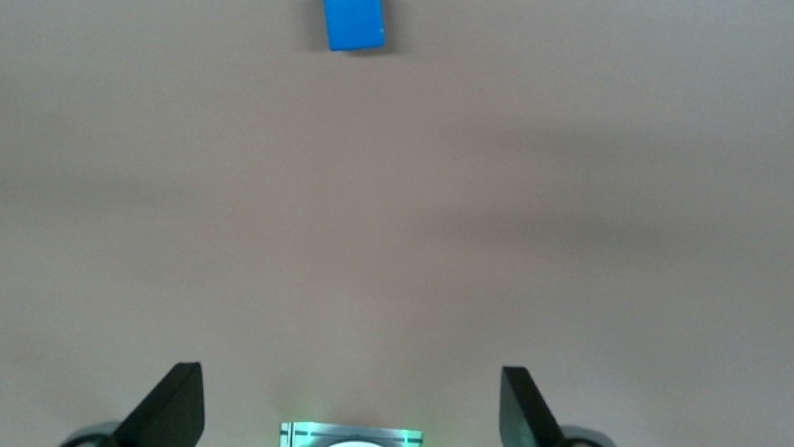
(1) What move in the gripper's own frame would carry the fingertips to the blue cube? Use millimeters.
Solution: 19 mm left / 180 mm up / 312 mm forward
